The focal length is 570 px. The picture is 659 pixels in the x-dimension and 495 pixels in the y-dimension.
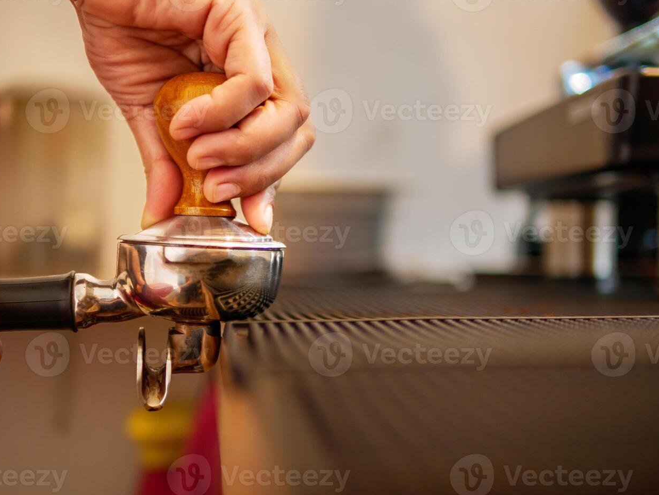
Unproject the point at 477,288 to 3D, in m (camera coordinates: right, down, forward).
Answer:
(0.21, 0.06, 0.81)

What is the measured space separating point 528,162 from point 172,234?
2.37 feet

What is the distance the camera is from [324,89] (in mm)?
1848

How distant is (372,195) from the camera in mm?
1430

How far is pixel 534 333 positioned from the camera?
364 millimetres

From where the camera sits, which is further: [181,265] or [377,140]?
[377,140]

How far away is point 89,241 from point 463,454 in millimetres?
1751

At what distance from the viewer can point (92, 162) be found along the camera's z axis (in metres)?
1.86

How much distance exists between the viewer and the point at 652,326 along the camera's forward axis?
381mm

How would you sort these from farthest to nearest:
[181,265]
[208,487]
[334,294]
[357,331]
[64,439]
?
[64,439], [334,294], [208,487], [357,331], [181,265]

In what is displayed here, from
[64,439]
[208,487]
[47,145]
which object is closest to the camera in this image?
[208,487]

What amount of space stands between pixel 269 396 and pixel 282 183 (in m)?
1.55

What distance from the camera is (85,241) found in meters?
1.80

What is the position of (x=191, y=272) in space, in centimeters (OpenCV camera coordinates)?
(-7, 1, 29)

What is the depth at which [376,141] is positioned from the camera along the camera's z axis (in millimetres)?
1882

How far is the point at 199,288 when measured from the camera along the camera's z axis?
0.29 meters

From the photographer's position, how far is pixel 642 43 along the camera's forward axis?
0.70m

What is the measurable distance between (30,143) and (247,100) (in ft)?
5.81

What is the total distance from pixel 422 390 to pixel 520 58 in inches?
75.5

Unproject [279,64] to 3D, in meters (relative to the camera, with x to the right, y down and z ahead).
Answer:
(-0.04, -0.13, 0.41)

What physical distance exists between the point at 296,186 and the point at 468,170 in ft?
1.96

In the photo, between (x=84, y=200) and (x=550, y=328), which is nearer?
(x=550, y=328)

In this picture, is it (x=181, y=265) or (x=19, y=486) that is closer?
(x=181, y=265)
